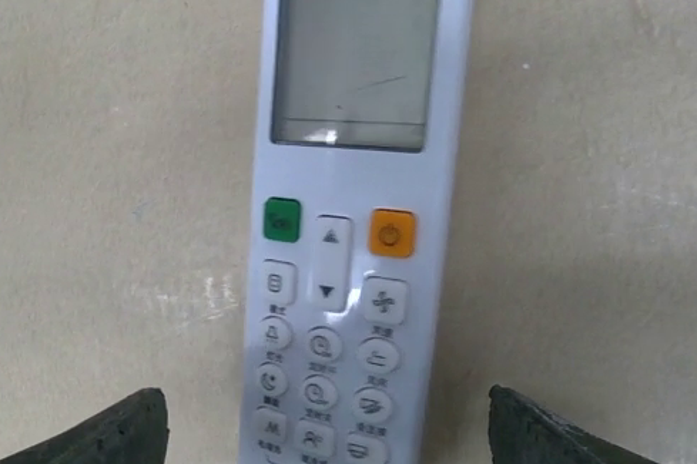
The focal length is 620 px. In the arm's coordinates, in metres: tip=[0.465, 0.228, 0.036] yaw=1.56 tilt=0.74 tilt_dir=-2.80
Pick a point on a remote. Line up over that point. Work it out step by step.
Remote: at (367, 6)
Going straight down, the gripper lands at: (327, 405)
Offset right in the picture ≈ 0.012 m
Offset up in the picture ≈ 0.087 m
Picture right, in the arm's axes = (cos(yaw), sin(yaw)) = (cos(1.56), sin(1.56)) = (0.011, 1.000)
Picture up, in the arm's axes = (-sin(yaw), cos(yaw)) = (-1.000, 0.011)
Move = offset right * picture right + offset up * picture up = 0.012 * (0.011, 1.000) + 0.087 * (-1.000, 0.011) = (-0.087, 0.013) m
New position = tip + move = (0.465, 0.228) + (-0.087, 0.013) = (0.378, 0.241) m
Length of the move = sqrt((-0.087)^2 + 0.013^2) = 0.088 m
Already lined up (within 0.02 m)? 0.088 >= 0.02, so no
